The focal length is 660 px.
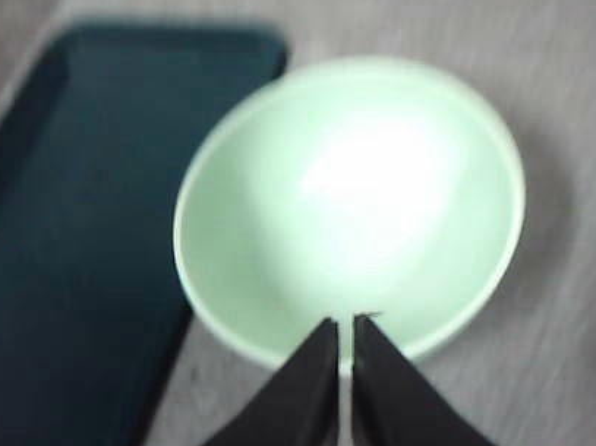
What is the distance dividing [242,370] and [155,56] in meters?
0.201

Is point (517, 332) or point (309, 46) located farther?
point (309, 46)

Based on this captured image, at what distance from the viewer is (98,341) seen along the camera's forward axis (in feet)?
1.020

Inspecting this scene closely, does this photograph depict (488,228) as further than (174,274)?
No

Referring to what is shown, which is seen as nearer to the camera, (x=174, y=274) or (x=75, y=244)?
(x=174, y=274)

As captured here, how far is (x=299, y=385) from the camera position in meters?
0.098

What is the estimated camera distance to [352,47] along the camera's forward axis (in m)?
0.358

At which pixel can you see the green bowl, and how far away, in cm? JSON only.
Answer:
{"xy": [349, 208], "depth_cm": 31.4}

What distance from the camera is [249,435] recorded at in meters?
0.084

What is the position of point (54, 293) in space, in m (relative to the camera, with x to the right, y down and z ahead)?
(-0.116, 0.033, 0.331)

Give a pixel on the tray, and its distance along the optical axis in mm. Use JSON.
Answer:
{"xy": [40, 271], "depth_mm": 340}

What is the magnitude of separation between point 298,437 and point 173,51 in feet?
1.114

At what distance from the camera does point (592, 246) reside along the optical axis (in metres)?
0.271

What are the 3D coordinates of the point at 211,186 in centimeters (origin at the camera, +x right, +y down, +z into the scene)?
(-3.6, -1.6, 28.2)

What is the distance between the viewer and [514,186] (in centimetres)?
23.4

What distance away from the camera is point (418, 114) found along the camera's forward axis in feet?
0.944

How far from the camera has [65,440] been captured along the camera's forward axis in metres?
0.292

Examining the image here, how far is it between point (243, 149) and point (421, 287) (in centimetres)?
9.8

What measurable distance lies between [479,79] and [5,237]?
25.7 centimetres
